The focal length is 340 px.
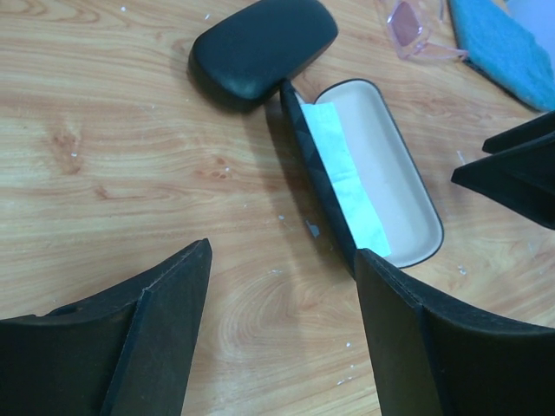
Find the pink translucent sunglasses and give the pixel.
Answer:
[409,24]

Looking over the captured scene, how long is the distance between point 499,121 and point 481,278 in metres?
0.274

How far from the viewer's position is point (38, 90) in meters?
0.191

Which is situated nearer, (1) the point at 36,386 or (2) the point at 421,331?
(1) the point at 36,386

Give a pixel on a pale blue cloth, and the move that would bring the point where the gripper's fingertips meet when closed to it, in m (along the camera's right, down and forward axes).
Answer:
(342, 169), offset (0.048, -0.052, 0.120)

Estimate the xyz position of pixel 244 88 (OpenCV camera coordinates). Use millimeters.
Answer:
(-26, -83, 228)

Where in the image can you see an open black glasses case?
(395, 185)

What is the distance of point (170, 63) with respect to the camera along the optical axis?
241mm

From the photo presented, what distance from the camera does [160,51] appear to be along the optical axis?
9.45 inches

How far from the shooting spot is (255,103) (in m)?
0.240

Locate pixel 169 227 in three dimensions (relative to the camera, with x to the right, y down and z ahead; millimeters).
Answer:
(-68, 10, 204)

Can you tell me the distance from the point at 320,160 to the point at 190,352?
139mm

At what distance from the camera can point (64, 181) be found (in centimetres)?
18.3

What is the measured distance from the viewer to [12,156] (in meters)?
0.175

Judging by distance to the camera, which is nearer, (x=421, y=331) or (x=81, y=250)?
(x=421, y=331)

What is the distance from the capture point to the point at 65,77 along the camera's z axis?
0.659ft

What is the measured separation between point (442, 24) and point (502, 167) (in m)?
0.364

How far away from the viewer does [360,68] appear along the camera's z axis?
1.173ft

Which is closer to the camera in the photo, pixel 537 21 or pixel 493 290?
pixel 493 290
